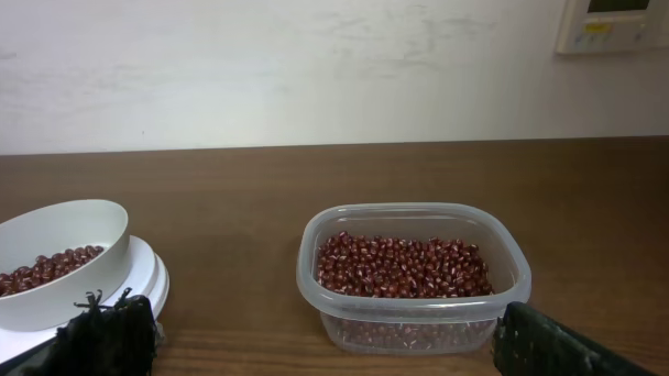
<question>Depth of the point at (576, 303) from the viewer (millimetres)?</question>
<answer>about 305 mm</answer>
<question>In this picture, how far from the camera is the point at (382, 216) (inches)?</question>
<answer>about 12.4 in</answer>
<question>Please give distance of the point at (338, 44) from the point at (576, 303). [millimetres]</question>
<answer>about 446 mm</answer>
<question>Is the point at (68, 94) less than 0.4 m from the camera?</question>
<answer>no</answer>
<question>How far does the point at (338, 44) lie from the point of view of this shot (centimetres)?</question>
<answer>about 54.4 cm</answer>
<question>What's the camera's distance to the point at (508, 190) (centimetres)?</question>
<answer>about 46.9 cm</answer>
